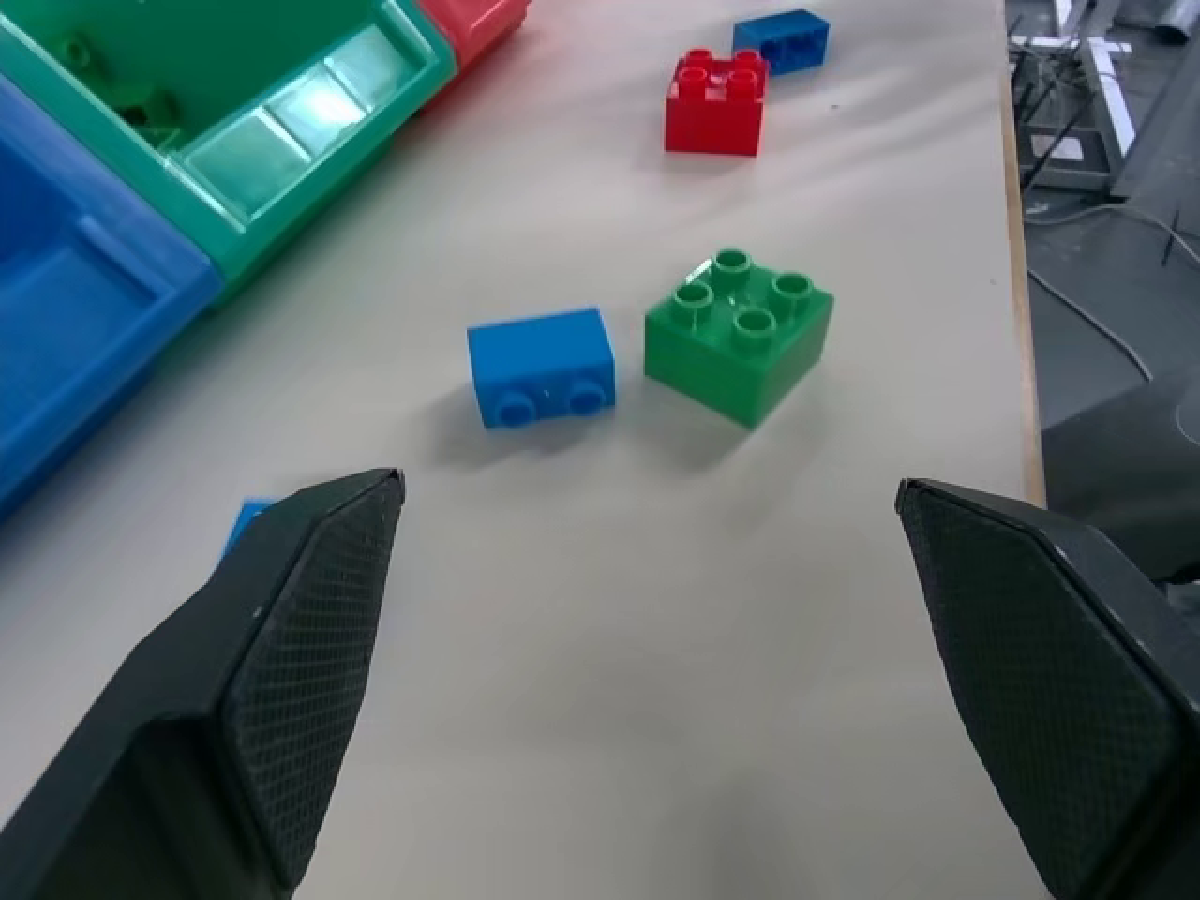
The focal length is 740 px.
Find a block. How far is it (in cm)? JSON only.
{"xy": [735, 336], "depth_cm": 15.7}
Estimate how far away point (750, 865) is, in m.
0.103
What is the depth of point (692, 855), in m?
0.106
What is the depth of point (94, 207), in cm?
16.2
